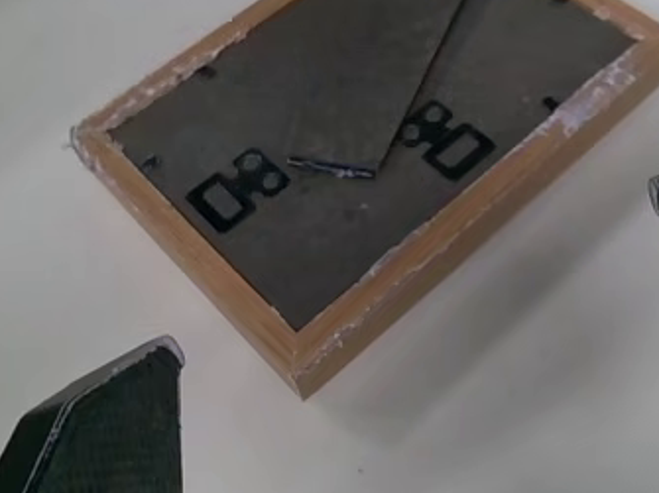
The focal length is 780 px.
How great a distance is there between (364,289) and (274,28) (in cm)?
9.9

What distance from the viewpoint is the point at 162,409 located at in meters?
0.10

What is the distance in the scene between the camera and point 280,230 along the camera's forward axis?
0.705ft

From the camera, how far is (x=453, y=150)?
22.3 centimetres

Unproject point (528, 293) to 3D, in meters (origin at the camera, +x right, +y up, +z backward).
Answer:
(0.056, -0.013, -0.217)

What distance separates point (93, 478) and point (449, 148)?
6.42 inches

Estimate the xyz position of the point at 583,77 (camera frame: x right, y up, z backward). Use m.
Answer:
(0.077, 0.051, -0.232)

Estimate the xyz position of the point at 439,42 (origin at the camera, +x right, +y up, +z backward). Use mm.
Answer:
(34, 64, -241)

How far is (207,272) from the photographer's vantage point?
0.697 feet

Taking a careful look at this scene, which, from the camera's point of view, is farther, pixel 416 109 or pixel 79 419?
pixel 416 109

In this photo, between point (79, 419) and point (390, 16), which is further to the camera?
point (390, 16)

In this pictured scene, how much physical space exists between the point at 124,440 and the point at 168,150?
6.18 inches

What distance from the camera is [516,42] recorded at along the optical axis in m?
0.24

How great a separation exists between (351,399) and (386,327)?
0.073ft

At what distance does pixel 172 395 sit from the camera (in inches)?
4.05

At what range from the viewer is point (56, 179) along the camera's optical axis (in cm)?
27.2

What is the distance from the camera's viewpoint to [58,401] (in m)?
0.08

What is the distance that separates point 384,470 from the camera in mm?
205

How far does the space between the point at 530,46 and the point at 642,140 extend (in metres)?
0.04

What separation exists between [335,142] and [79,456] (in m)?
0.16
